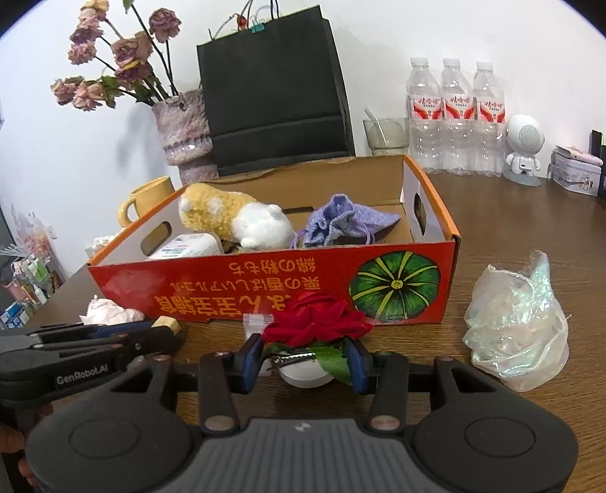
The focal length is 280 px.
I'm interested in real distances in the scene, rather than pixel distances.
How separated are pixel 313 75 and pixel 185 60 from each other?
1.201 feet

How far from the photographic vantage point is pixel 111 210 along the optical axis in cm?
83.8

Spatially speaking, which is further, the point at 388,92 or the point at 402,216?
the point at 388,92

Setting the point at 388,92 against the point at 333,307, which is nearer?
the point at 333,307

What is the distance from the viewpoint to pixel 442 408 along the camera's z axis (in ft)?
0.19

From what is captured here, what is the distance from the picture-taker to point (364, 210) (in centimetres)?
29.2

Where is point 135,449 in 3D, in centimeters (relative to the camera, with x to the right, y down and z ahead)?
(-3.4, 3.5, 4.0)

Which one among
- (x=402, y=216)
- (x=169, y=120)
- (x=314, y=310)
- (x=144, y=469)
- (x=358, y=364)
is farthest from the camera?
(x=169, y=120)

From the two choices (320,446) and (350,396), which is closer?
(320,446)

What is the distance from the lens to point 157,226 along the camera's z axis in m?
0.34

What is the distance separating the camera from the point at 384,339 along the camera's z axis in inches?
7.35

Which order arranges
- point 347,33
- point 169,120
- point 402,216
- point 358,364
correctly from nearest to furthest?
point 358,364
point 402,216
point 347,33
point 169,120

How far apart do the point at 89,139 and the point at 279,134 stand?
76.8 cm

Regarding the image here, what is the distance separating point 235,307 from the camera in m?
0.21

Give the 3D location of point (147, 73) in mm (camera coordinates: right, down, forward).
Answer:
(-293, -375, 368)

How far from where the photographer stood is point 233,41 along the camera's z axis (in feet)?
1.19

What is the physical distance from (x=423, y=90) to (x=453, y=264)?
402 mm

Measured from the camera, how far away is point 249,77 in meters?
0.40

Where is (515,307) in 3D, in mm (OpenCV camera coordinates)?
(109, 18, 115)

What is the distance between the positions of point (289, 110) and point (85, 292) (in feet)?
1.45

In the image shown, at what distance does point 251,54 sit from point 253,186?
25.1 centimetres

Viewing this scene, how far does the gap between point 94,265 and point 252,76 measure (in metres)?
0.39

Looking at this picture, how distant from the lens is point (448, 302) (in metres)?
0.20
